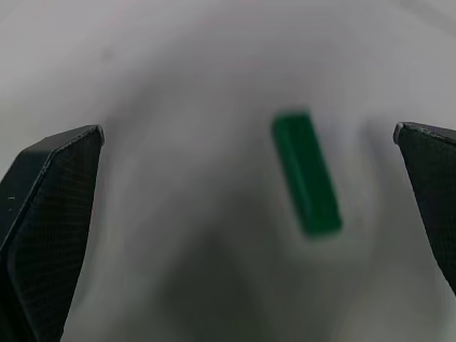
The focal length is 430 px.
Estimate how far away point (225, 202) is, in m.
0.110
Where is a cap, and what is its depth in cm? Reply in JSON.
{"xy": [305, 173], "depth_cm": 11.4}
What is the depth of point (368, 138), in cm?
11.8
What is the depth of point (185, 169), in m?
0.114
